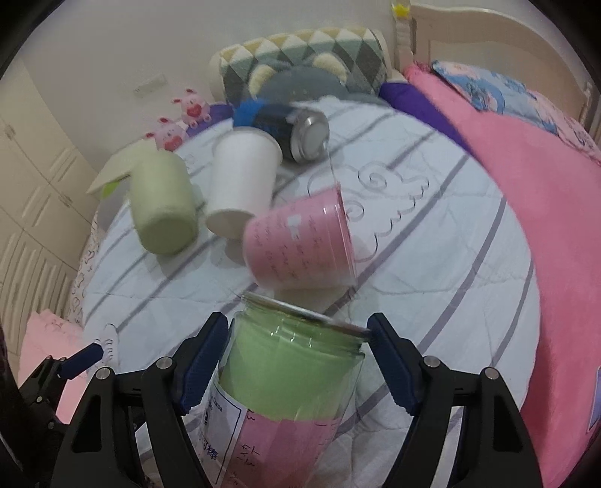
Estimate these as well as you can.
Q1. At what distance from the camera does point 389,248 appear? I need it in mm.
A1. It's about 175 mm away.

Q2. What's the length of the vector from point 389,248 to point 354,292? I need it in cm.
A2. About 4.7 cm, straight-line.

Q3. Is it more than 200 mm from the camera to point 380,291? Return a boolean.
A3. False

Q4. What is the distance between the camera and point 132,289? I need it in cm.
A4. Somewhere near 20.6 cm.

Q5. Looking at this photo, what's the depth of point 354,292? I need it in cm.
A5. That's 16.4 cm.

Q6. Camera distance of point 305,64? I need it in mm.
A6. That's 608 mm.

